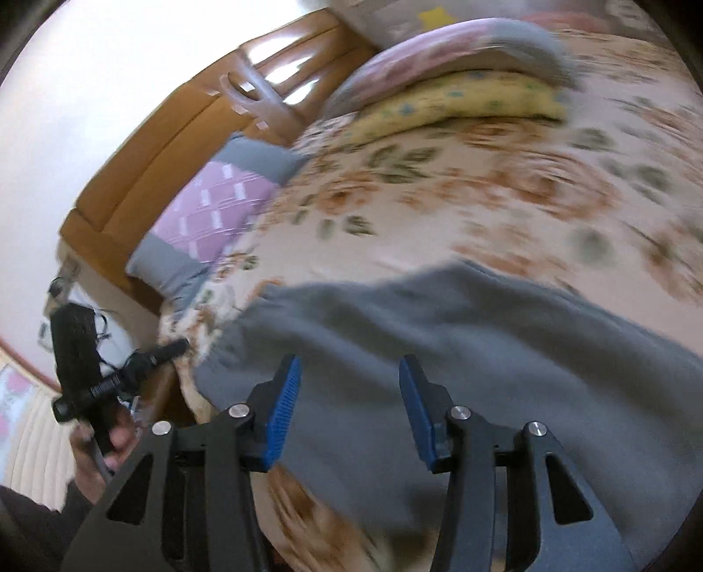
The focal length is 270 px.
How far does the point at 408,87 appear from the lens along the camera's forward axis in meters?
0.422

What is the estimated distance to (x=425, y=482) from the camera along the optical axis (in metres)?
0.135

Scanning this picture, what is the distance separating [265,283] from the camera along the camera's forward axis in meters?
0.475

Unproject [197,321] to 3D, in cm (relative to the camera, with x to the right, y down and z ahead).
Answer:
(-34.2, 7.0, 54.2)

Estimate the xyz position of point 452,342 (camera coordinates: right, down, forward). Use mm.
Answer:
(77, 38, 187)

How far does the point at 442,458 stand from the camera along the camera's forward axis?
2.45 inches

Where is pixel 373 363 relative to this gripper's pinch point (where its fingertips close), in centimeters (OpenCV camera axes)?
(1.9, 2.2, 8.3)

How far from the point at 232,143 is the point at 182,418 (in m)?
0.920

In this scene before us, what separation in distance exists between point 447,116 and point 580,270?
38.0 centimetres

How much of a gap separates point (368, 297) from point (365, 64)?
1.950 feet

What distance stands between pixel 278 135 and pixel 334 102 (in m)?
0.508

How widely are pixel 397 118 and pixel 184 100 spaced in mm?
820

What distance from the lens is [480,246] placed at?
26.1 cm

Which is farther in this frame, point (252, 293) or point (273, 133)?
point (273, 133)

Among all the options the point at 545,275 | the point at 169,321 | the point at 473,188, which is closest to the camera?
the point at 545,275

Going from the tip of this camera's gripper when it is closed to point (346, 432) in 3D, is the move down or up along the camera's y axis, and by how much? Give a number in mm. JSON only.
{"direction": "down", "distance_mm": 74}

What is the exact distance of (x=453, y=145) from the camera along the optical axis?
0.384 metres

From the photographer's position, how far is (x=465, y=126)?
1.290 ft

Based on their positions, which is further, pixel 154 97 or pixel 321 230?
pixel 154 97

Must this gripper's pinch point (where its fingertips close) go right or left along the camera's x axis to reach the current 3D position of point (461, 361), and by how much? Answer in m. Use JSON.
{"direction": "right", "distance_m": 0.078}

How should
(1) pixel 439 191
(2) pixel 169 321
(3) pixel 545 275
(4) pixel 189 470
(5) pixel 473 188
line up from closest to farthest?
(4) pixel 189 470 < (3) pixel 545 275 < (5) pixel 473 188 < (1) pixel 439 191 < (2) pixel 169 321

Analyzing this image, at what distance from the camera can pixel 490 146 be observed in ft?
1.087

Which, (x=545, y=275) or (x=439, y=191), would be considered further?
(x=439, y=191)

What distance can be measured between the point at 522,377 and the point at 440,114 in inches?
18.03

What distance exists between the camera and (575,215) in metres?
0.198

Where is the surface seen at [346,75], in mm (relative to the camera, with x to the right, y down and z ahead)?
(-9, -1096, 1060)

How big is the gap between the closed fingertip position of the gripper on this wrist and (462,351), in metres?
0.094
